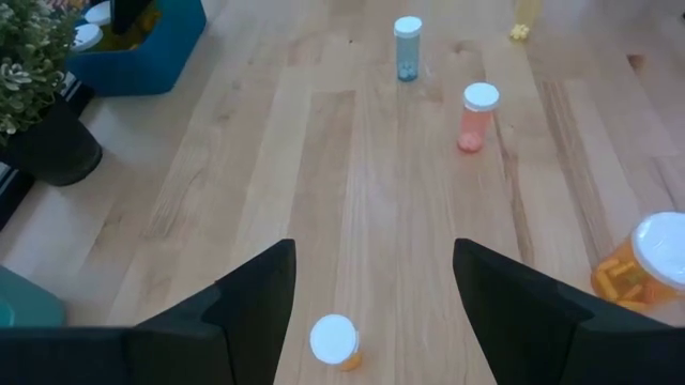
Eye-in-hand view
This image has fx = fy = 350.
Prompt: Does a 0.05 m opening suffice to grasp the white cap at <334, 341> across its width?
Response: Yes.

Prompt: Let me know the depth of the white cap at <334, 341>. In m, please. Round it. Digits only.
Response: 0.19

